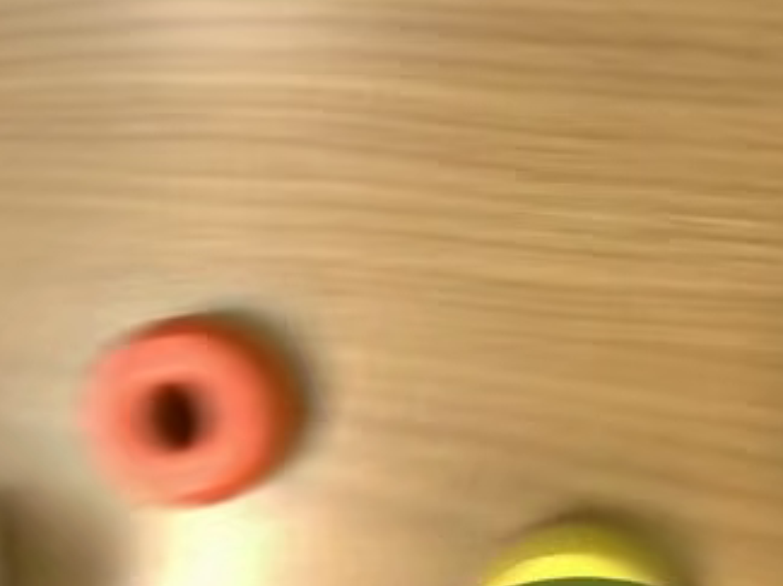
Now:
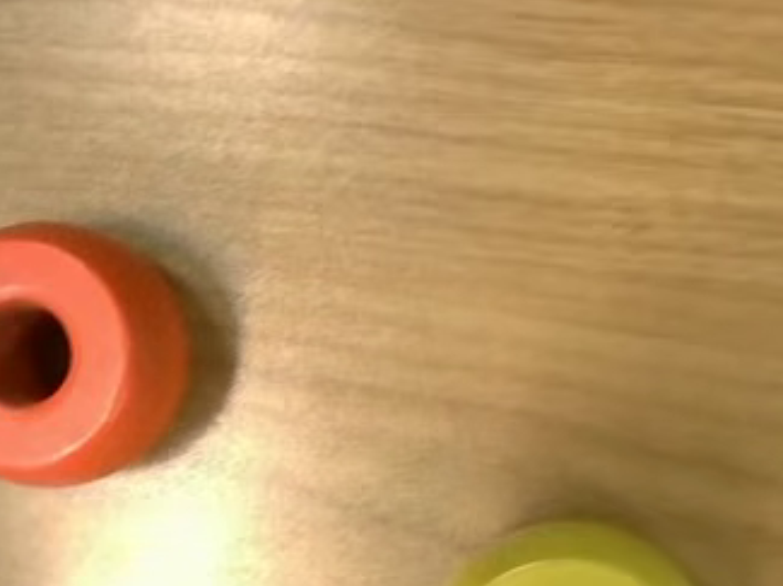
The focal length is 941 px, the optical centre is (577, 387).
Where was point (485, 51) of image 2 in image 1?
[498, 177]
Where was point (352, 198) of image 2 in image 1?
[403, 288]
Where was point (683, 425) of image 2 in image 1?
[651, 449]
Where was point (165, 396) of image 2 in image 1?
[276, 441]
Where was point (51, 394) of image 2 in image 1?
[198, 443]
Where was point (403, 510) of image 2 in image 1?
[449, 514]
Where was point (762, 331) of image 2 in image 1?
[707, 380]
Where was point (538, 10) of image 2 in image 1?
[537, 145]
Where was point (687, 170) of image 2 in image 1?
[650, 262]
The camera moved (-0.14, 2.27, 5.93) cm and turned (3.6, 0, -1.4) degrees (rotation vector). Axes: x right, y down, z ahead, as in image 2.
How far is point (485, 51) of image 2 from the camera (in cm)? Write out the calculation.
Match in image 1: (498, 177)
Lens distortion: small
Corrected for the turn = (498, 177) rotated by (-3.6, 0, 1.4) degrees = (503, 236)
Parallax in y = 236 - 51 = 185 px
Pixels from centre = 236 - 387 = -151 px
Depth = (focal length × move down - pixels from centre × move ahead) / parallax = (941 × 2.27 - (-151) × 5.93) / 185 = (2136.07 - (-895.43)) / 185 = 3031.5 / 185 = 16.4 cm
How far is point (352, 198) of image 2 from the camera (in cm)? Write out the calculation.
Match in image 1: (403, 288)
Lens distortion: small
Corrected for the turn = (403, 288) rotated by (-3.6, 0, 1.4) degrees = (406, 343)
Parallax in y = 343 - 198 = 145 px
Pixels from centre = 343 - 387 = -44 px
Depth = (focal length × move down - pixels from centre × move ahead) / parallax = (941 × 2.27 - (-44) × 5.93) / 145 = (2136.07 - (-260.92)) / 145 = 2396.99 / 145 = 16.5 cm
